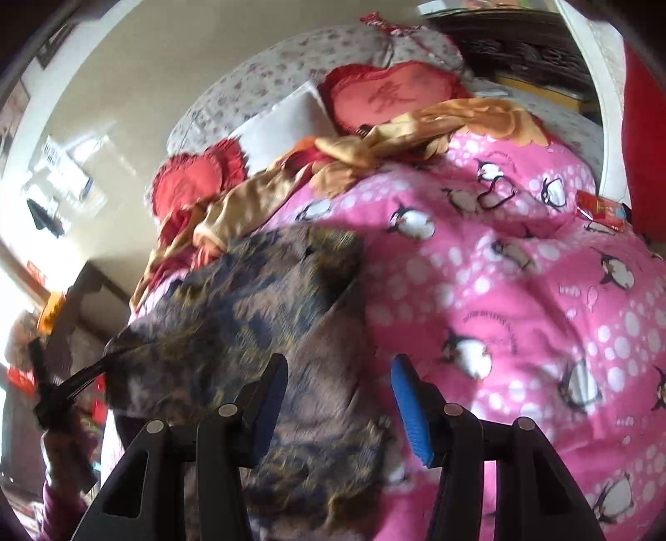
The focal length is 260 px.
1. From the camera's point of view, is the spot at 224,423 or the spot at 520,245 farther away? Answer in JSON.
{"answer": "spot at 520,245"}
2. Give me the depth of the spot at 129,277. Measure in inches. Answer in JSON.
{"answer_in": 54.0}
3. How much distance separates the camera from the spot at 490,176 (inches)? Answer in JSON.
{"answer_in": 11.3}
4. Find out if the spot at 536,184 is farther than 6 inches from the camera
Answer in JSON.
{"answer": true}
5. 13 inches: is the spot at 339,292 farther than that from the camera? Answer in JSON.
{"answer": false}
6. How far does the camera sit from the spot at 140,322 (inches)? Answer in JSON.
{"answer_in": 13.6}
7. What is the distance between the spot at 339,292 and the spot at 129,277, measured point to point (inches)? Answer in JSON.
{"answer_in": 73.8}
